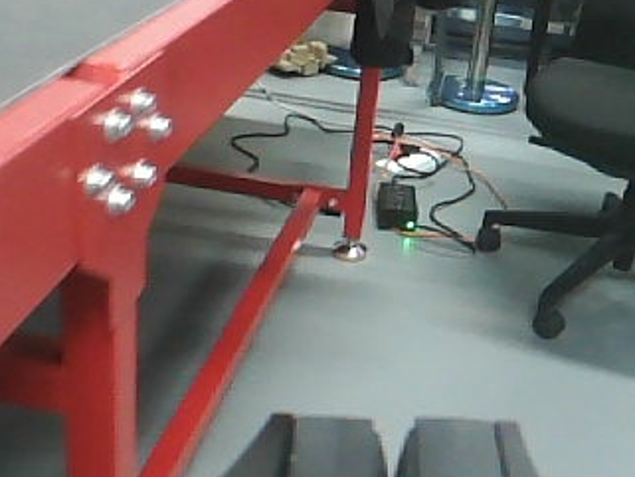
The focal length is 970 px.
Between point 353,274 and point 452,115, the object deeper in the scene is point 452,115.
In this image, the depth of point 446,303 is roughly 2.0 metres.
Between point 608,230 and point 72,392, the one lying at greater depth is point 608,230.
Comparing how far point 107,418 and point 362,113 are from the camera, the nearer is point 107,418.
Point 608,230 and point 362,113 are 0.6 metres apart.
